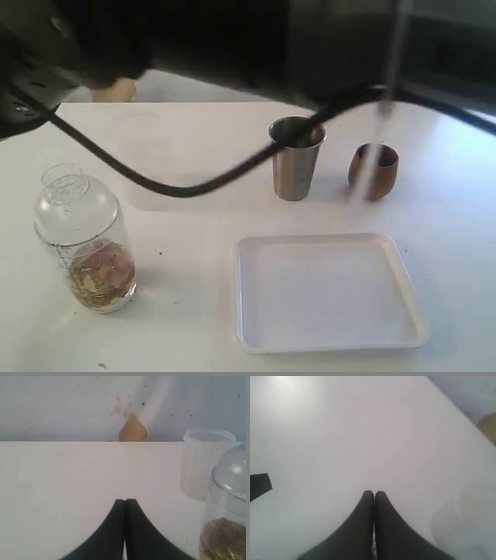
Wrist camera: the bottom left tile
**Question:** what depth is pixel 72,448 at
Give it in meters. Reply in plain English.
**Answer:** Pixel 72,448 lies at roughly 0.658 meters from the camera.

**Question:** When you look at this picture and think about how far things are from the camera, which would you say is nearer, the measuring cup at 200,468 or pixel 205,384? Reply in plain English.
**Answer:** In the depth comparison of the measuring cup at 200,468 and pixel 205,384, the closer one is the measuring cup at 200,468.

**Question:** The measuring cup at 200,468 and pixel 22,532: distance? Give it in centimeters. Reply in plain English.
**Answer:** distance from the measuring cup at 200,468 to pixel 22,532 is roughly 35.6 centimeters

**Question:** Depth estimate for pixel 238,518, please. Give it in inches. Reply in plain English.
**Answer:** Relative to the camera, pixel 238,518 sits at a depth of 7.9 inches.

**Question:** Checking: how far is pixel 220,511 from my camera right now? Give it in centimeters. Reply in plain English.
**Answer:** The camera sees pixel 220,511 at a depth of 21.5 centimeters.

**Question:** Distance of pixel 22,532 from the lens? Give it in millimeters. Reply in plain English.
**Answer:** Pixel 22,532 is at a depth of 342 millimeters.

